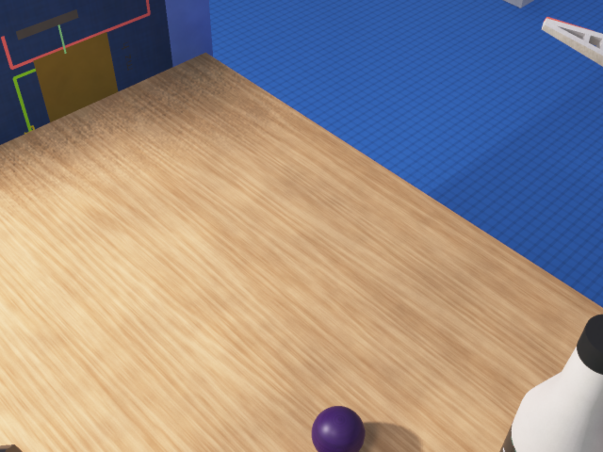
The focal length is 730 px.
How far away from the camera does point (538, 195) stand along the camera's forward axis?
1.837m

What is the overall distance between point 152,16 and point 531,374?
613 mm

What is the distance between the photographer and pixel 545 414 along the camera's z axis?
0.440 metres

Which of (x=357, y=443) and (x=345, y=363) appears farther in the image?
(x=345, y=363)

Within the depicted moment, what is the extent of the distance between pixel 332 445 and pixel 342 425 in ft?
0.057

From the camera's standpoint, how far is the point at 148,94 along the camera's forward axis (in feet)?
3.068

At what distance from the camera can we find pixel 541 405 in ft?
1.458

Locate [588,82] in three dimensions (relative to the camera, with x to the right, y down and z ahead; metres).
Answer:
(0.882, -0.442, 2.207)

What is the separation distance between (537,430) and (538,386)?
0.030 m

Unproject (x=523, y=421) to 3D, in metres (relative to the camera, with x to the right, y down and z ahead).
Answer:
(0.141, 0.124, 0.458)

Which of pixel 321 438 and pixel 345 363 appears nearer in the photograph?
pixel 321 438

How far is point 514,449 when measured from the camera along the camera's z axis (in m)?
0.473

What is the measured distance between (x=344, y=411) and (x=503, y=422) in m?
0.146

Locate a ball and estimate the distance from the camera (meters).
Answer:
(337, 430), 0.562 meters

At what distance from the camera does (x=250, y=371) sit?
25.47 inches

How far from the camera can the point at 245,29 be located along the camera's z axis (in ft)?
7.762

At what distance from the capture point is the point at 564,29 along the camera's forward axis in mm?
445

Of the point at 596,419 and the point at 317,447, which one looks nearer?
the point at 596,419
